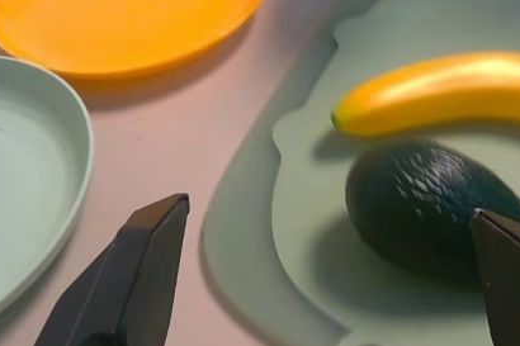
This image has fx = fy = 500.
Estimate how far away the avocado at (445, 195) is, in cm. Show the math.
True size ~ 5.6 cm
Edge pixels: (385, 256), (478, 163)
Size in the image = sqrt((478 - 385)**2 + (256 - 163)**2) = 132 px
Depth = focal length * true size / size in the image = 500 * 5.6 / 132 = 21.2 cm
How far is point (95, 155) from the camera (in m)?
0.29
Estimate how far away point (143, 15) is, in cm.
36.3
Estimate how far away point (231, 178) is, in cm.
27.8
